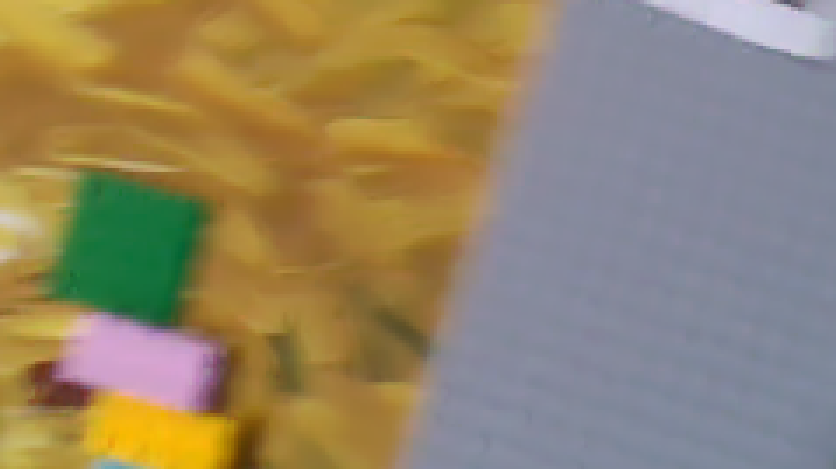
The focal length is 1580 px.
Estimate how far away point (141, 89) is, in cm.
38.2
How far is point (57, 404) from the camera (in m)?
0.382
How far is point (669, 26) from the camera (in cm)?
38.4
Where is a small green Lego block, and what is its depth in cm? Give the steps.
Position in the image: (134, 225)
Endpoints: (69, 232), (190, 268)
Span in the image = √((190 - 69)² + (268 - 232)²) = 126 px
Actual span ≈ 3.0 cm
Depth = focal length · actual span / span in the image = 1580 · 3.0 / 126 = 37.6 cm
